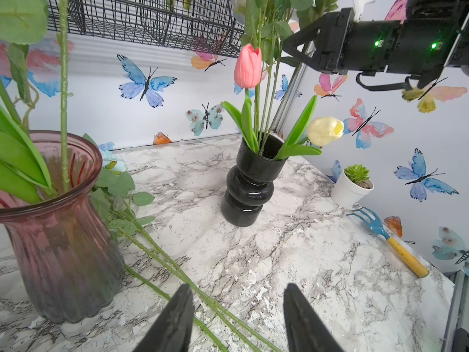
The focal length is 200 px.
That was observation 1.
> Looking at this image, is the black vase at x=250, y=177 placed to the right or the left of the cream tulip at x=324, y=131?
left
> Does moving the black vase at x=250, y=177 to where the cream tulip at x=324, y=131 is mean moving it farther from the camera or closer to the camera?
closer
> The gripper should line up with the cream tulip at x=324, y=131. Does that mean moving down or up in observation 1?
up
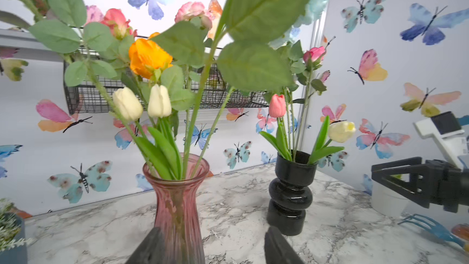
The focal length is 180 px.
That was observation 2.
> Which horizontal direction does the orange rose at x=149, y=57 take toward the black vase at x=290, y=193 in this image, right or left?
right
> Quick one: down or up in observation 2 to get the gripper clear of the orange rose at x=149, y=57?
down
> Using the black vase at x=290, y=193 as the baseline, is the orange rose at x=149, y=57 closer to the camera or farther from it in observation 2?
closer
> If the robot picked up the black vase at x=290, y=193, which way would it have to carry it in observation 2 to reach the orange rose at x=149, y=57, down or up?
up
